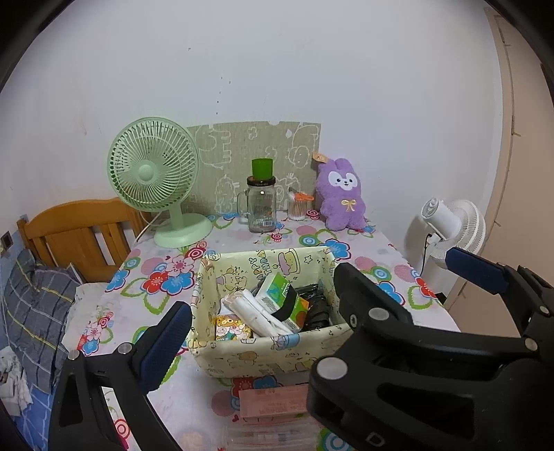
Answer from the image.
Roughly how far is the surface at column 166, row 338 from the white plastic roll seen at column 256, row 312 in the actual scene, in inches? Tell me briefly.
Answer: Best guess: 6 inches.
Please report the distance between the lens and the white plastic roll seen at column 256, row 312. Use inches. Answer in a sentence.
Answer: The depth is 9 inches.
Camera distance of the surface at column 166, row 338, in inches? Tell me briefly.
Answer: Roughly 3 inches from the viewpoint.
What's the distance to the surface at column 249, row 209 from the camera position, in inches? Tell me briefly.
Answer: 21 inches or so.
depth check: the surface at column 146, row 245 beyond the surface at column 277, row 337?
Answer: Yes.
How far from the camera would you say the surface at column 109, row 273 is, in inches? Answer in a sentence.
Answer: That's 27 inches.
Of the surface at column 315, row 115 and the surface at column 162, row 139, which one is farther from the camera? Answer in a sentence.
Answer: The surface at column 315, row 115 sits farther back.
